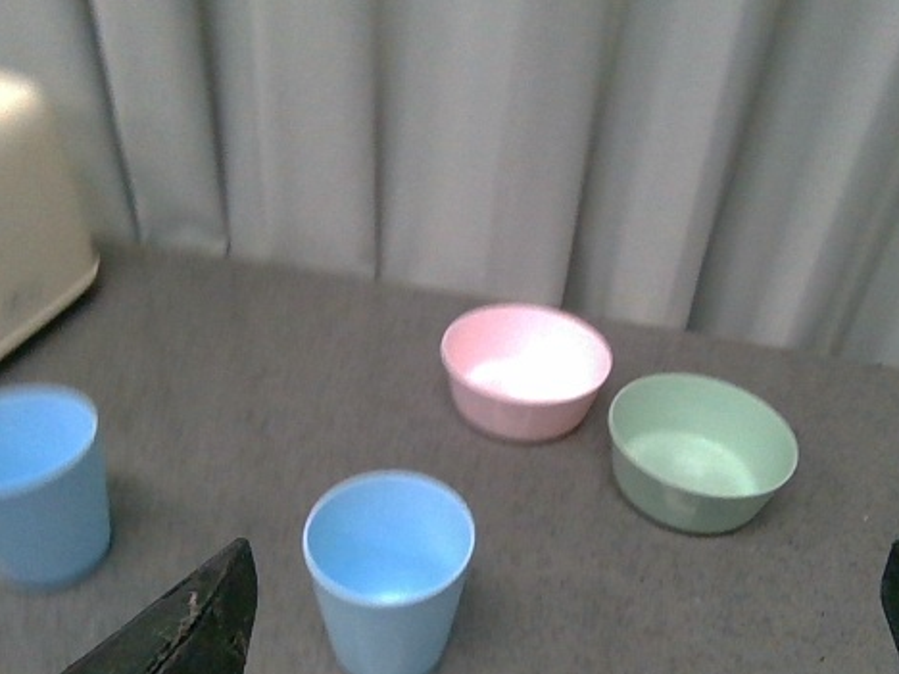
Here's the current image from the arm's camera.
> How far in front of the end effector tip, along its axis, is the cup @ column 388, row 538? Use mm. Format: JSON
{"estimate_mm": 225}
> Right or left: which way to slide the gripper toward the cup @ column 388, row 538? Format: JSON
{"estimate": "left"}
